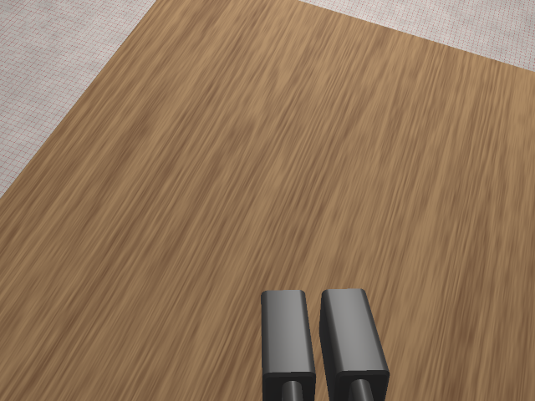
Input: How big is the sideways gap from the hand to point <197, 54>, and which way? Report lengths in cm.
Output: left: 6.3 cm
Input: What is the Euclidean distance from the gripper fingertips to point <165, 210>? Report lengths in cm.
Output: 24.9 cm
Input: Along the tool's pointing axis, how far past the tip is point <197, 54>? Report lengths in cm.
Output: 34.4 cm
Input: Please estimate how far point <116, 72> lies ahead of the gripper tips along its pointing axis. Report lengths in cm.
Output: 32.3 cm
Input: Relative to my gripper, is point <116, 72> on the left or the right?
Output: left
